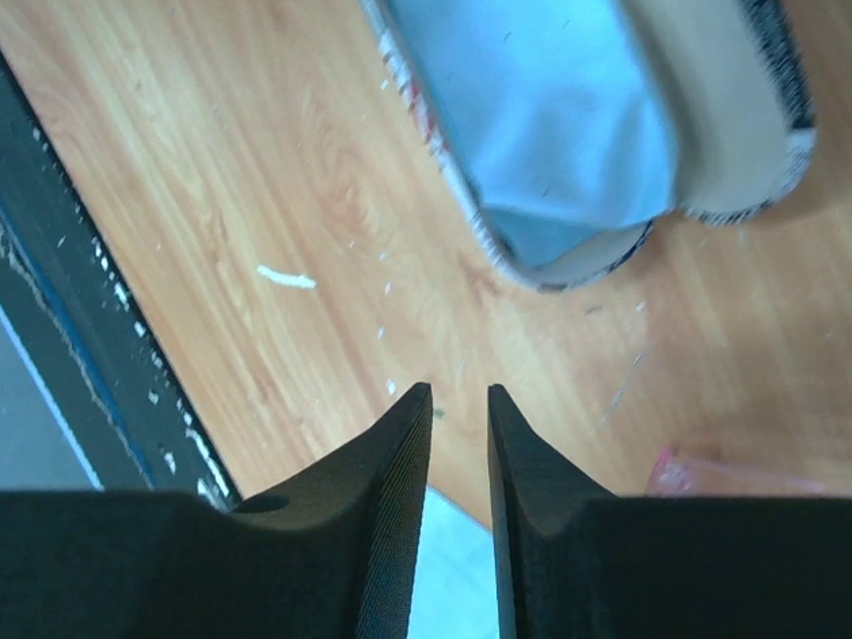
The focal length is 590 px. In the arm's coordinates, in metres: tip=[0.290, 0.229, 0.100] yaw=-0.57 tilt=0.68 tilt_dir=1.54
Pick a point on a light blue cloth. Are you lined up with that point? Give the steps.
Light blue cloth: pixel (543, 94)
Going straight down, the gripper lands at: (550, 313)
Offset right in the image ≈ 0.002 m
Offset up in the image ≈ 0.076 m
Image right, in the arm's axes = (cos(yaw), sin(yaw)) = (cos(-0.57), sin(-0.57)) = (0.842, -0.540)
Image up, in the arm's axes = (-sin(yaw), cos(yaw)) = (0.540, 0.842)
Move = offset right × image right + offset up × image up = 0.002 × (0.842, -0.540) + 0.076 × (0.540, 0.842) = (0.043, 0.063) m
Target = tip + move = (0.290, 0.229) + (0.043, 0.063) = (0.333, 0.292) m
Distance to move = √(0.043² + 0.063²) = 0.076 m
Lined up (within 0.02 m)? 0.076 ≥ 0.02, so no
